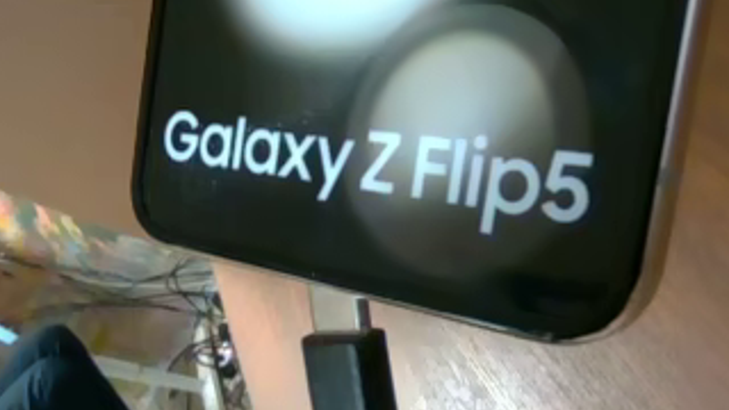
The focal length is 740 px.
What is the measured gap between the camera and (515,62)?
7.4cm

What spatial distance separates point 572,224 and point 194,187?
0.047m

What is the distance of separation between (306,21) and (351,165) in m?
0.018

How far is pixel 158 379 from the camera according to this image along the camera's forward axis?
2339mm

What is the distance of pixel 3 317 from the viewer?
224.5 cm

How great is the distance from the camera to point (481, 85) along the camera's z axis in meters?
0.075

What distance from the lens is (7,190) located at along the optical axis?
28.33 inches

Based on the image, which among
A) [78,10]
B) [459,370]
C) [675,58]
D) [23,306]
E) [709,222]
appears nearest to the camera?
[675,58]

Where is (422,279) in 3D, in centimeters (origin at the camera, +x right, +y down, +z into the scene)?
(0.6, 0.8, 7.7)

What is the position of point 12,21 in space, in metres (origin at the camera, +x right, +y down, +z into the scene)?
(-0.316, -0.164, 0.678)

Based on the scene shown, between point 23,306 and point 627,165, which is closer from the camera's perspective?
point 627,165

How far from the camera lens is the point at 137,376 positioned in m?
2.314

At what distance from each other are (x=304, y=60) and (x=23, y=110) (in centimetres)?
69.6

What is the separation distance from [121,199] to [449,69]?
2.411 feet

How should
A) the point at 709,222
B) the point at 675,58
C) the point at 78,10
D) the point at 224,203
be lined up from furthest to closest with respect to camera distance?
the point at 78,10
the point at 709,222
the point at 224,203
the point at 675,58

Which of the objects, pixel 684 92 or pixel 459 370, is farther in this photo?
pixel 459 370

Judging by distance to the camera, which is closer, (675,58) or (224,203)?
(675,58)

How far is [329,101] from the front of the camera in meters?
0.084

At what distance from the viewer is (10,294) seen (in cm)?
227.4

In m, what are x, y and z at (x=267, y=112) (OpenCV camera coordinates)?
(-0.011, -0.011, 0.088)

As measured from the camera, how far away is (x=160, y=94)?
0.096m

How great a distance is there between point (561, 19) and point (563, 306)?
28mm
